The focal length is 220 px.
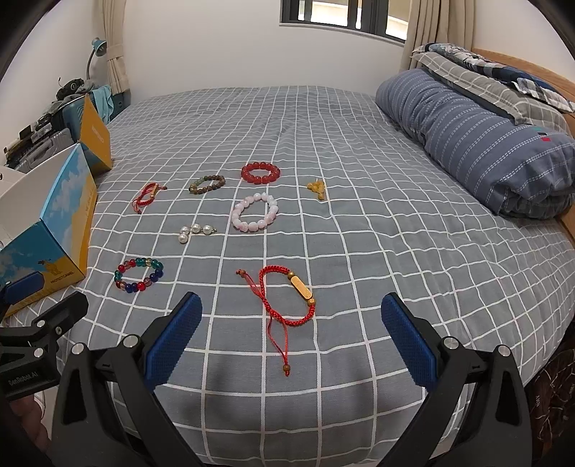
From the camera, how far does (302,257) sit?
253mm

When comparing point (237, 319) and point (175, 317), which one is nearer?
point (175, 317)

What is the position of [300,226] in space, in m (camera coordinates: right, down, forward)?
(0.009, -0.010, 0.290)

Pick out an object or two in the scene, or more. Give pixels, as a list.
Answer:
- wooden headboard [518,65]

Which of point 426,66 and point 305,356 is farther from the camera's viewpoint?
point 426,66

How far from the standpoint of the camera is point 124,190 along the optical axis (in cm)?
33.6

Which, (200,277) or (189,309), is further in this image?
(200,277)

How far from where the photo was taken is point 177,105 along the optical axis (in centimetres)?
84.7

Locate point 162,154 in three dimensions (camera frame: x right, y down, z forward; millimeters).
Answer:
(-337, -203, 468)

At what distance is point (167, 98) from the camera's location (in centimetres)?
91.2

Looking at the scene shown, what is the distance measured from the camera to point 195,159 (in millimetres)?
444

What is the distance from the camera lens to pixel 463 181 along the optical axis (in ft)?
1.336

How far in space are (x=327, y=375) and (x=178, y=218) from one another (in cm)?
27.1

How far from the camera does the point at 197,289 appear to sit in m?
0.209

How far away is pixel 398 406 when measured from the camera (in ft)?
0.433

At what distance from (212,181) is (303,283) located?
25.1 centimetres

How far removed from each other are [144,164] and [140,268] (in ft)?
1.109

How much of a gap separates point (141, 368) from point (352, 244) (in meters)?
0.257
